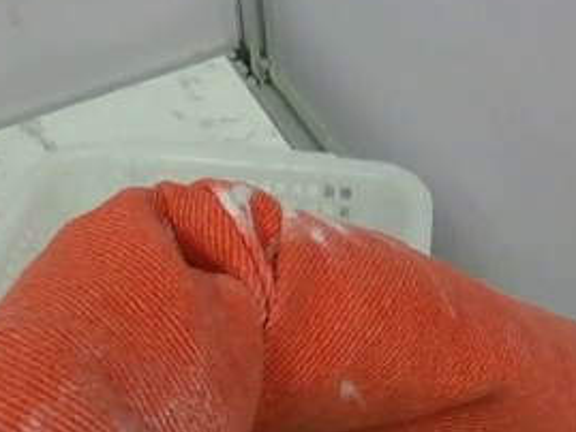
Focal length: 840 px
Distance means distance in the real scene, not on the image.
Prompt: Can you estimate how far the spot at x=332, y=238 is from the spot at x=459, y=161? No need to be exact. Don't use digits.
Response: Four hundred seventy-one millimetres.

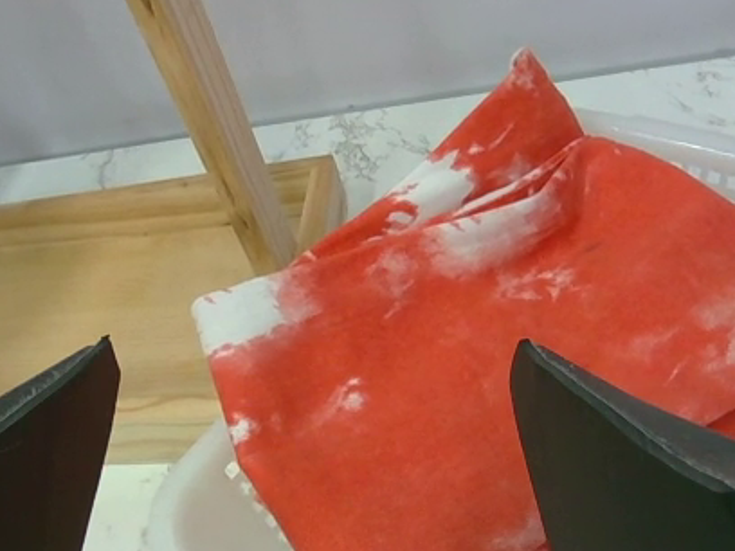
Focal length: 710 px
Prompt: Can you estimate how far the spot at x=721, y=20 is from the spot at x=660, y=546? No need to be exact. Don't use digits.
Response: Six hundred fifty-eight millimetres.

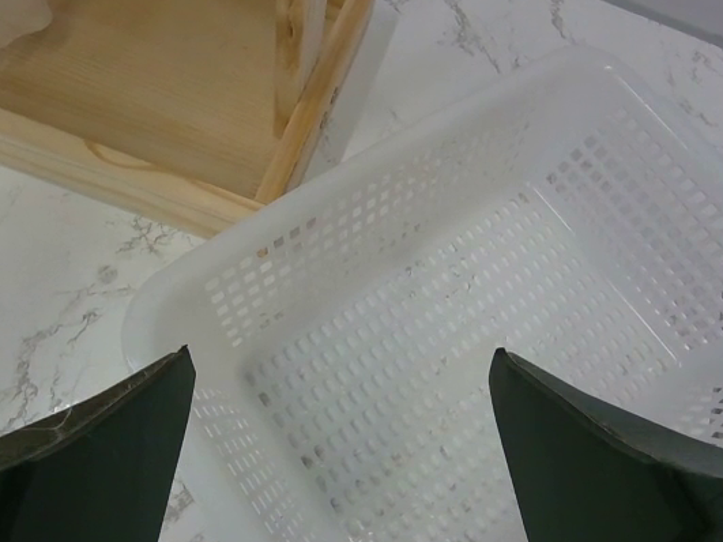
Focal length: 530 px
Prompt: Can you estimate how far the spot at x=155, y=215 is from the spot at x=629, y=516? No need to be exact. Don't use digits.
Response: Three hundred forty-four millimetres.

